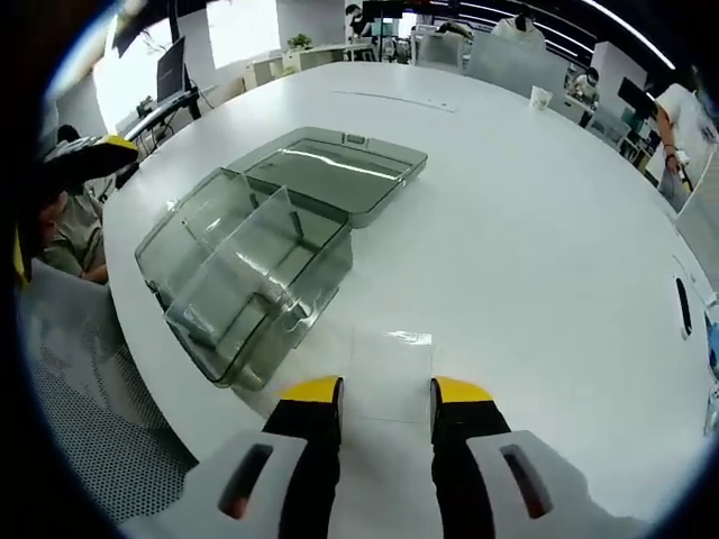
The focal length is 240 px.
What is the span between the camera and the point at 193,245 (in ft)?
0.594

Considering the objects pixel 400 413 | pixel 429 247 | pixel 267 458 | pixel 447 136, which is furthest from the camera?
pixel 447 136

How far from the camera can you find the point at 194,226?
175mm

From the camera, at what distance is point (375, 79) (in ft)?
1.690

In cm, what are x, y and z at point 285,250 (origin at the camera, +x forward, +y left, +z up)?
(17.3, 7.1, 1.8)

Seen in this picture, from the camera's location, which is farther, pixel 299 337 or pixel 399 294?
pixel 399 294

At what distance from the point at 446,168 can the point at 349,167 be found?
107 mm

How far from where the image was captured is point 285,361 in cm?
13.3

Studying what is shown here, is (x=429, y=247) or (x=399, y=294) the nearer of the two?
(x=399, y=294)

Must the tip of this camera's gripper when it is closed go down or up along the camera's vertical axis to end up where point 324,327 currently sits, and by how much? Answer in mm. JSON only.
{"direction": "up", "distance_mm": 21}

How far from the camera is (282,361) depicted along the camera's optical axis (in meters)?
0.132

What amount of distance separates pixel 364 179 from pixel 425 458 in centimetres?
22.0

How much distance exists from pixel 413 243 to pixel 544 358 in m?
0.133

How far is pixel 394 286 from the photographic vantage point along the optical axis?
0.161 m

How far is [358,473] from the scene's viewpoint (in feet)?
0.320

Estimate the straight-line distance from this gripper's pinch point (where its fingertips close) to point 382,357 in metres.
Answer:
0.013

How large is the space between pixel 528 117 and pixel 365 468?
2.384 ft

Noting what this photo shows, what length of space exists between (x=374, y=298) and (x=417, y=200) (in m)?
0.105

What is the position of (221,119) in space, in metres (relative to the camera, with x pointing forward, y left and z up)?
(0.406, 0.398, 0.392)

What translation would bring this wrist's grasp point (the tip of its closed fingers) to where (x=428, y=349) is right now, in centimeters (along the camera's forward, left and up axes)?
(1.0, -1.9, 0.9)

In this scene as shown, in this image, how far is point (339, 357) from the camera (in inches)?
5.32

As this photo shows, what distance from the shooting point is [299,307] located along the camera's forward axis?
0.397 ft

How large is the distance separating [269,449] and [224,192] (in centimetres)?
22.4

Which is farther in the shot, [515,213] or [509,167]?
[509,167]

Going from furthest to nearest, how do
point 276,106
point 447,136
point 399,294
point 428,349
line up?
point 276,106, point 447,136, point 399,294, point 428,349

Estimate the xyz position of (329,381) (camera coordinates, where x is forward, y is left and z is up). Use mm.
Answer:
(99, 22, -49)

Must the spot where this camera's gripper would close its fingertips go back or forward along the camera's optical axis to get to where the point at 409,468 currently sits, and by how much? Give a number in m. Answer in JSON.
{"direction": "back", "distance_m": 0.029}
